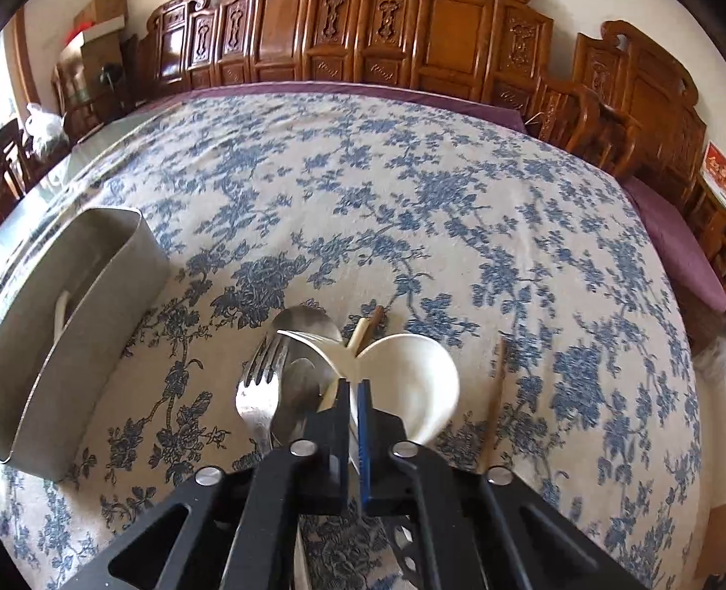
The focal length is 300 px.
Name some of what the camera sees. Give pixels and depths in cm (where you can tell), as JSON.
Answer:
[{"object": "white soup spoon", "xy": [419, 377], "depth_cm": 14.6}, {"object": "white plastic fork", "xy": [340, 360], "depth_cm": 14.5}, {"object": "metal spoon", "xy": [301, 391], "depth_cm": 14.5}, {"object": "metal fork", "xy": [257, 391], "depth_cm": 13.3}, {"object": "purple cushion", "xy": [673, 220]}, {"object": "tray", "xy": [86, 328]}]

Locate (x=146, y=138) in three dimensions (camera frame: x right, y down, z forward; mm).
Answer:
(-414, -315, 414)

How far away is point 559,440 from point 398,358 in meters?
0.116

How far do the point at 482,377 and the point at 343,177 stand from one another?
223 mm

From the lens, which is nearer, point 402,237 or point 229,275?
point 229,275

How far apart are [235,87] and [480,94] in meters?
1.000

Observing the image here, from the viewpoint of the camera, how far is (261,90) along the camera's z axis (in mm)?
917

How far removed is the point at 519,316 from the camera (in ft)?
0.627

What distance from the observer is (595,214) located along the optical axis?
0.960 feet

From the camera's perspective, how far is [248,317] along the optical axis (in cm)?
18.2

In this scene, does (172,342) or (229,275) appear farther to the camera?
(229,275)

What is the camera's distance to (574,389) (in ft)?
0.517

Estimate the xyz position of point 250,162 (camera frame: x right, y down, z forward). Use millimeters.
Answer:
(-127, -154, 307)

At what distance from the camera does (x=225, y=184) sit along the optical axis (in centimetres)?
27.5

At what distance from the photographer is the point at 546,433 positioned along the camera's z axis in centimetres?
14.1

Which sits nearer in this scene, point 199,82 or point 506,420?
point 506,420

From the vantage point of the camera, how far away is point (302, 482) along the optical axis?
0.067 m

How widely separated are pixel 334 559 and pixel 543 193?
0.393 meters
